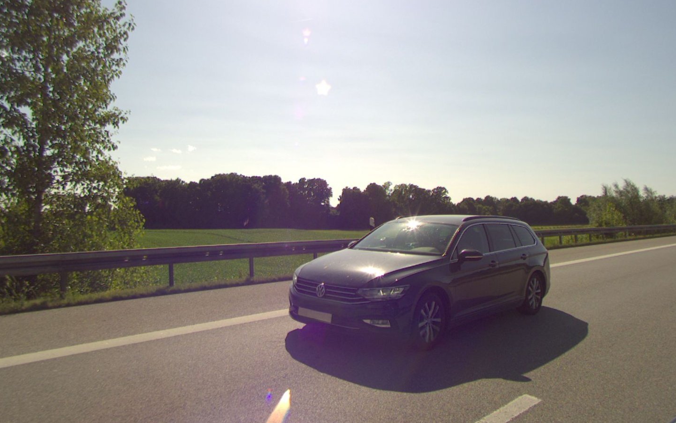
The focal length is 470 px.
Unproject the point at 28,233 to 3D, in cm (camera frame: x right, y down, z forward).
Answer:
(-678, 47, 957)

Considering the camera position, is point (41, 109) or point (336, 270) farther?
point (41, 109)

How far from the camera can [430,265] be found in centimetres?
551

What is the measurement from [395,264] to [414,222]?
1.78 meters

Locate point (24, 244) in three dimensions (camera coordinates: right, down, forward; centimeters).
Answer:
(-709, 72, 988)

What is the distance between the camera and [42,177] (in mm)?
10123

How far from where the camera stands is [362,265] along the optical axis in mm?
5810

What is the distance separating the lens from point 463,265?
571 cm

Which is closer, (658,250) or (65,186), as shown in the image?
(65,186)

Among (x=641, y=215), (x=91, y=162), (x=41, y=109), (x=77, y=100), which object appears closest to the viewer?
(x=41, y=109)

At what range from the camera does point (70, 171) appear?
11.3 meters

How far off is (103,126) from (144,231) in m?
3.55

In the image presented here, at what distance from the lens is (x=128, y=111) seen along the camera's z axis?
12.4 m

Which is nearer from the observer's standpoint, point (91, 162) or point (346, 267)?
point (346, 267)

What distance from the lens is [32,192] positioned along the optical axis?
1032 cm

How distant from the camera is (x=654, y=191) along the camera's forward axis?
51.9 metres

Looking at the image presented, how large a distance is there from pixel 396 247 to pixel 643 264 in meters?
11.5

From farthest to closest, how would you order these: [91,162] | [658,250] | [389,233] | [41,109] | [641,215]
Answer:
[641,215] → [658,250] → [91,162] → [41,109] → [389,233]

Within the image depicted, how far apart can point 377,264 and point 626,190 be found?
56.3m

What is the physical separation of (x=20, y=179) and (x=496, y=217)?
9.91 m

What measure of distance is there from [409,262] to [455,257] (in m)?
0.57

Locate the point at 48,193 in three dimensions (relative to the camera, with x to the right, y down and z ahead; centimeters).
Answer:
(-735, -43, 1119)

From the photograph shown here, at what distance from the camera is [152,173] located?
1186cm
